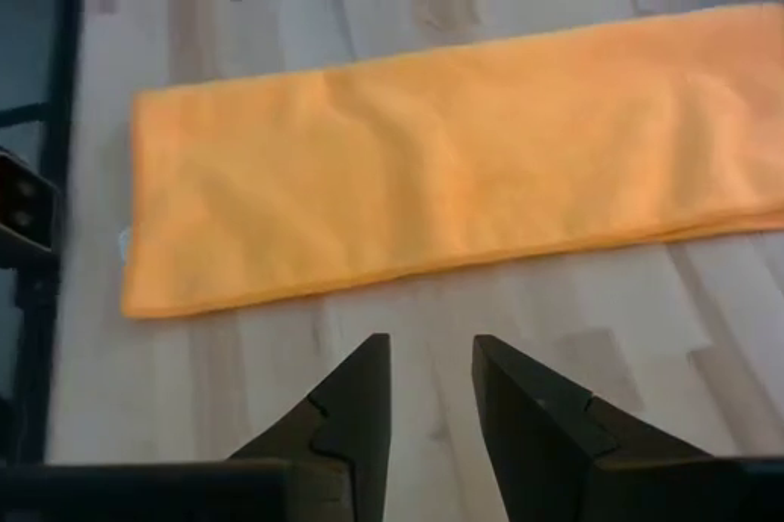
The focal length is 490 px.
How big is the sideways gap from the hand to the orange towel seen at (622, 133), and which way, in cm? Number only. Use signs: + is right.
12.0

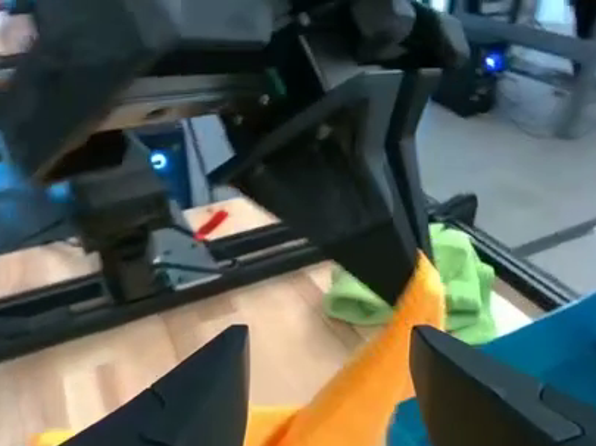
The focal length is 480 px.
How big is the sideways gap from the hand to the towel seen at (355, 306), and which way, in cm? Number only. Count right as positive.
4.6

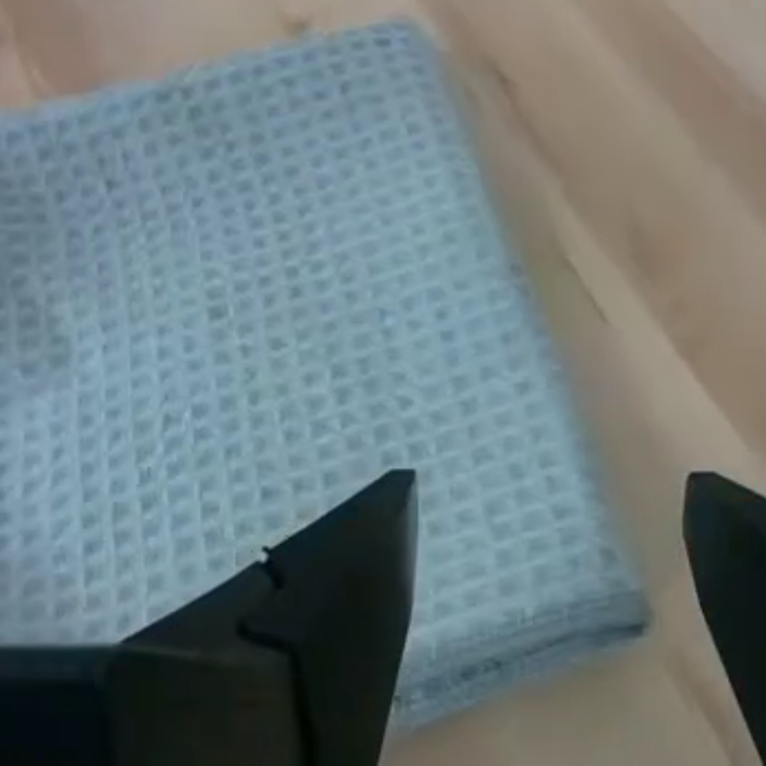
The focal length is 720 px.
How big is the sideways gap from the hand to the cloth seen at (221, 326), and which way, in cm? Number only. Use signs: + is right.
-8.4

